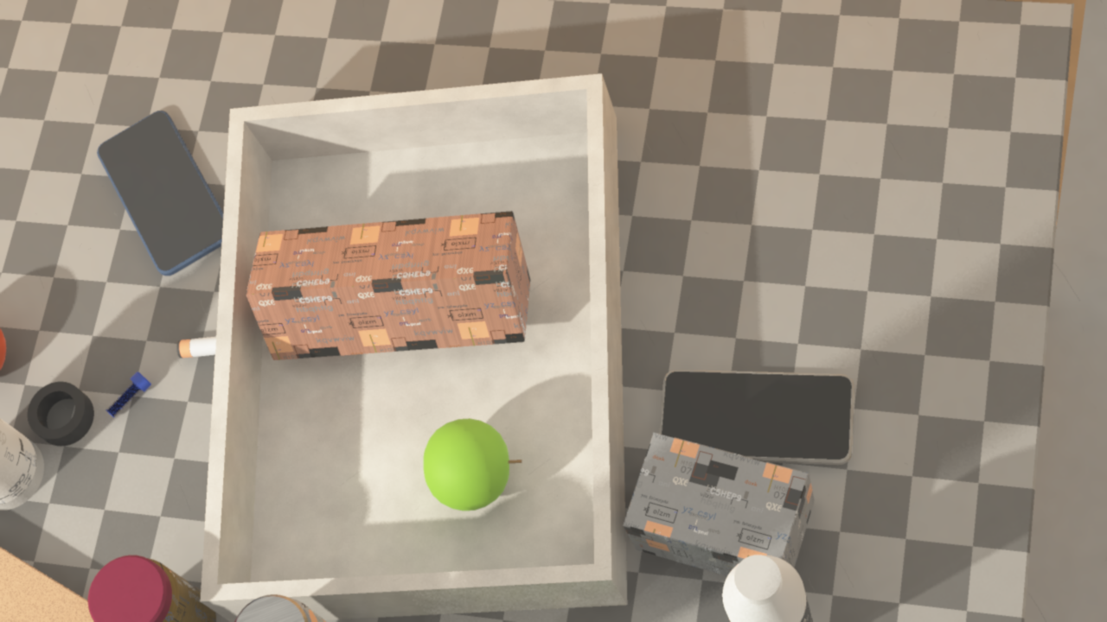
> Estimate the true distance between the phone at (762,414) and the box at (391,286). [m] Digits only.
0.29
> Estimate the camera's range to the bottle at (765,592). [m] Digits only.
1.27
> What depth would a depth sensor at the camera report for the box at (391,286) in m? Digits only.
1.47
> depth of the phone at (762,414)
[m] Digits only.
1.47
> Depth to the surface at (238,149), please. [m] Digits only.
1.56
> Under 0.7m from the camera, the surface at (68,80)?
No
